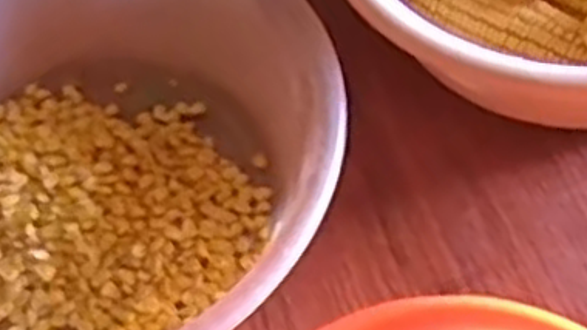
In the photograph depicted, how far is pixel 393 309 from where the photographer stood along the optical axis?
0.48 metres

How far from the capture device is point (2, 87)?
608 millimetres

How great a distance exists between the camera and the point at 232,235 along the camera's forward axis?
545 mm

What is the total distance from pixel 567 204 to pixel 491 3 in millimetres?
118

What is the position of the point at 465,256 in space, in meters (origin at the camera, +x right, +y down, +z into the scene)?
(0.092, 0.049, 0.527)

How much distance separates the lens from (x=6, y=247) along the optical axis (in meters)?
0.54

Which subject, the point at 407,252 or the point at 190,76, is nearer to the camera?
the point at 407,252

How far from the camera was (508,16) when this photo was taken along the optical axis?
1.777 feet

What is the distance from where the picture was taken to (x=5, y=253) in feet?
1.78

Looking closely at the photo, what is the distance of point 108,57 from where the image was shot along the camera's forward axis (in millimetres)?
619

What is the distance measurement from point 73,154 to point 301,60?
0.15m

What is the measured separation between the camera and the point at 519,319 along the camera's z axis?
47.3 centimetres

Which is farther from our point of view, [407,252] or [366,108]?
[366,108]

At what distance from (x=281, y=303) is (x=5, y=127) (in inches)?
8.16

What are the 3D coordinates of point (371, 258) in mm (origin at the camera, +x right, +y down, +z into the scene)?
(42, 50, 533)

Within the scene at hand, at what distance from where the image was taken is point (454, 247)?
1.744 ft

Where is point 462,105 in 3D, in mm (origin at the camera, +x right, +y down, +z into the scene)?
(99, -35, 570)

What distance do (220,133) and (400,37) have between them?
0.15 metres

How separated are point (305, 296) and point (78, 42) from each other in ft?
0.73

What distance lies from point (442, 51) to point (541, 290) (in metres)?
0.14
